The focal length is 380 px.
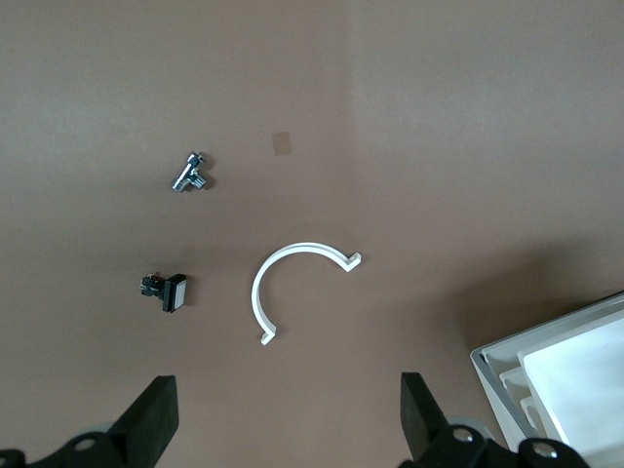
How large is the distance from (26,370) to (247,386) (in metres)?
0.361

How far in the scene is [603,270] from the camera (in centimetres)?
55.6

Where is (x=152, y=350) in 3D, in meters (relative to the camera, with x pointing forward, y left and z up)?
(0.600, 0.259, -0.179)

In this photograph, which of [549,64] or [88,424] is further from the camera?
[88,424]

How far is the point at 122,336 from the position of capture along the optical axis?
59.5cm

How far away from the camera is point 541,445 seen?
0.097m

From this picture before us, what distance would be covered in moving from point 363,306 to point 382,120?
0.893ft

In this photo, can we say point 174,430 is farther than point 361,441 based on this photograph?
No

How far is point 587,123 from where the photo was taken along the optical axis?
1.655ft

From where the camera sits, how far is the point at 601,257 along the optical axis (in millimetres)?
551

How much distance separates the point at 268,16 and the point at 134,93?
205mm

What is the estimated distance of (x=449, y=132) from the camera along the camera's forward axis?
510 mm

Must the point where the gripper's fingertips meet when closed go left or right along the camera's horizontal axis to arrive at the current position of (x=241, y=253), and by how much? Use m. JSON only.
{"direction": "left", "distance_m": 0.098}

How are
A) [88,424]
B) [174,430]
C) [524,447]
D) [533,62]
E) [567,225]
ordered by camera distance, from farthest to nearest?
[88,424], [567,225], [533,62], [174,430], [524,447]

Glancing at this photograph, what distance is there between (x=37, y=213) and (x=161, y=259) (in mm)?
190

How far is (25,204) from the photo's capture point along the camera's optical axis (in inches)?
21.39

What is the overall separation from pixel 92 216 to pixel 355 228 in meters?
0.383

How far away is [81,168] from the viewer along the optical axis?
0.529 m

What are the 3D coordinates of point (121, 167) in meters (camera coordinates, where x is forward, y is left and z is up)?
(0.528, 0.272, 0.100)

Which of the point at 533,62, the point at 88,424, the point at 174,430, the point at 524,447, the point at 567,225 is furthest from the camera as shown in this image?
the point at 88,424

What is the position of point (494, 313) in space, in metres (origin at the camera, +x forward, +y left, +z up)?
(0.576, -0.275, -0.115)

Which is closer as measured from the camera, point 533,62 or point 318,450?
point 533,62

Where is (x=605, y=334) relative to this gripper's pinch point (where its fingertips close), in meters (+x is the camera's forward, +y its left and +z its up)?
(0.194, -0.289, -0.030)

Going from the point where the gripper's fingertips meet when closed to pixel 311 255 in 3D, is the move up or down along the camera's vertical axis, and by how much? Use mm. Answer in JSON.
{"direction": "up", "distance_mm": 36}

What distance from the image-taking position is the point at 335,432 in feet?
2.080

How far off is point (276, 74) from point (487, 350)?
50.8cm

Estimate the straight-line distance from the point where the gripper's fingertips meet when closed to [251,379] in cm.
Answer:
48.6
